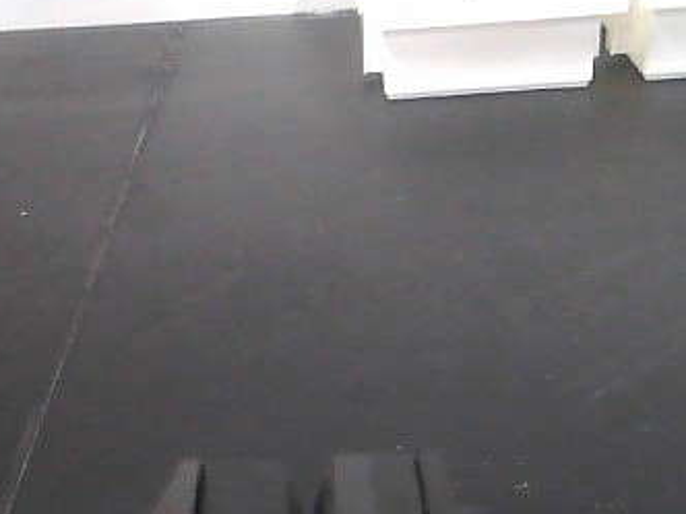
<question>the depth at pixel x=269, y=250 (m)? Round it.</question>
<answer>About 0.48m.</answer>
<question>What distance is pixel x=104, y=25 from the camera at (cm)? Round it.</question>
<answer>About 82cm.</answer>
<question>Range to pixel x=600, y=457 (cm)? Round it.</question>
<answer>About 34cm.</answer>
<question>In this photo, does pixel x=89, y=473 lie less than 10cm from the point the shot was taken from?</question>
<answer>No.</answer>
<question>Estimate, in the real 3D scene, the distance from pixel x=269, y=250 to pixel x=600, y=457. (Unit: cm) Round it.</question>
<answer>About 20cm.</answer>
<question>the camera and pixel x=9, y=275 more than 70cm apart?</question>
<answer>No.</answer>
